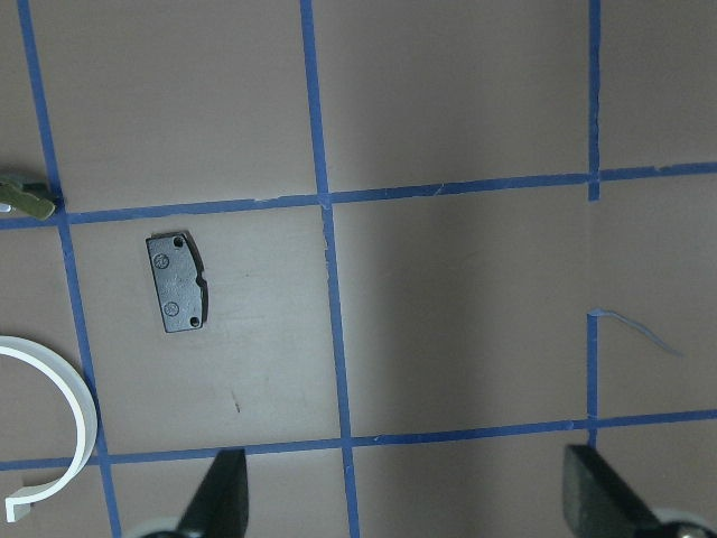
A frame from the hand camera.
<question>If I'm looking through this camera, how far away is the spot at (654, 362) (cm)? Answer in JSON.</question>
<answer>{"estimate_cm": 49.6}</answer>
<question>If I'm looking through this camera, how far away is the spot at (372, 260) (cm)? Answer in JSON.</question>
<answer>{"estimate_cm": 47.8}</answer>
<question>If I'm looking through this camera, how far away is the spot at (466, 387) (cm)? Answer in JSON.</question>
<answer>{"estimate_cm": 50.0}</answer>
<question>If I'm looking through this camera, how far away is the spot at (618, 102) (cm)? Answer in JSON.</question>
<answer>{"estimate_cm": 45.4}</answer>
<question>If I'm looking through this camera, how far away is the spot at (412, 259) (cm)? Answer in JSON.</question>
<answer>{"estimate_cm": 47.8}</answer>
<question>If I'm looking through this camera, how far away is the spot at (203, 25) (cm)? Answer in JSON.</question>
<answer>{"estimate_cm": 44.1}</answer>
